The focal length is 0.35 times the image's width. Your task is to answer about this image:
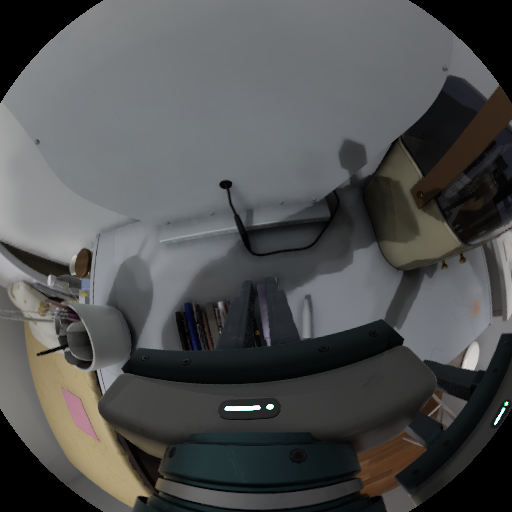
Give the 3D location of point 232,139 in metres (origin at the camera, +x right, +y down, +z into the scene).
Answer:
(-0.021, -0.102, 0.134)

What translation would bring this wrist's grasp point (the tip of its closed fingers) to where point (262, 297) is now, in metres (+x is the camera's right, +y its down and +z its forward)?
(0.004, 0.016, 0.020)

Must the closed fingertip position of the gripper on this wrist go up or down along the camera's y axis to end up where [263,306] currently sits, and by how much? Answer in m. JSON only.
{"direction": "down", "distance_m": 0.027}

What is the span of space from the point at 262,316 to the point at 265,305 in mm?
15

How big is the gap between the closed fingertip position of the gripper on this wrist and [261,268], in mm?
49

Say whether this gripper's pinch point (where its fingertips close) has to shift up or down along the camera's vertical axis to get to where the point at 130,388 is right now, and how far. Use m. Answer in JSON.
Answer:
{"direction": "down", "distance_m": 0.016}

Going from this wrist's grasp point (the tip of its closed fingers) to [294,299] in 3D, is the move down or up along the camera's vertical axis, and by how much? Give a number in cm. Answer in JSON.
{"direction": "down", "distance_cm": 2.2}

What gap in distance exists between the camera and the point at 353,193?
0.27 metres

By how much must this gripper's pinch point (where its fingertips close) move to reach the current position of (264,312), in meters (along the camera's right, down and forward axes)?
(0.006, 0.035, 0.015)

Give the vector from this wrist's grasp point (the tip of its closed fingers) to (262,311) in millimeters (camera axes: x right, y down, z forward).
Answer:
(4, 34, 17)

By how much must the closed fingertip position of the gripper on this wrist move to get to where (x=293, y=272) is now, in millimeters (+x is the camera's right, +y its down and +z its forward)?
(47, -14, 39)

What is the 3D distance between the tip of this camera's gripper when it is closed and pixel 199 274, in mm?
102

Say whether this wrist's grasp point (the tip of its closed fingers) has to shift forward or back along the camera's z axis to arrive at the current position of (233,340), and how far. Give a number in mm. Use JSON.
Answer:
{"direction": "back", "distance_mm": 110}

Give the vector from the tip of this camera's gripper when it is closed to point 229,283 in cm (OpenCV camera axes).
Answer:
(-4.2, 0.2, 4.3)

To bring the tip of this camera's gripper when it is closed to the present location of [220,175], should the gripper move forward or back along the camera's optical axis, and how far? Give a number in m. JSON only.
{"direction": "back", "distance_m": 0.026}

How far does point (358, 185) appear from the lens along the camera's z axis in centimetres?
28.1

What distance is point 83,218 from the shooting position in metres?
0.24

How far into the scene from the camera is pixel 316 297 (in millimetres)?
232

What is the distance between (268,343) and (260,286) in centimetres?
7.6
